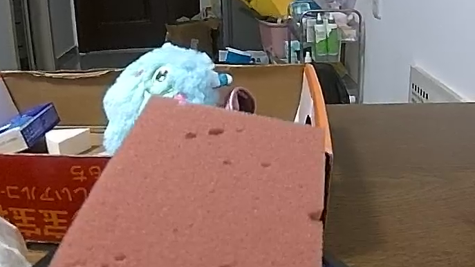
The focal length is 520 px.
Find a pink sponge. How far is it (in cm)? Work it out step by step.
Location: (197, 228)
Edges: (75, 216), (322, 263)
Size in pixels = sqrt((322 - 75)^2 + (263 - 216)^2) = 251 px
True size ≈ 6.3 cm
Depth = focal length * true size / size in pixels = 520 * 6.3 / 251 = 13.1 cm
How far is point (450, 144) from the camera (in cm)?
45.4
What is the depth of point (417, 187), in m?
0.378
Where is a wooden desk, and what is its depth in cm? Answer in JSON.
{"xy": [467, 194], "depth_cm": 36.2}
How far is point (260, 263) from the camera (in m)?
0.121
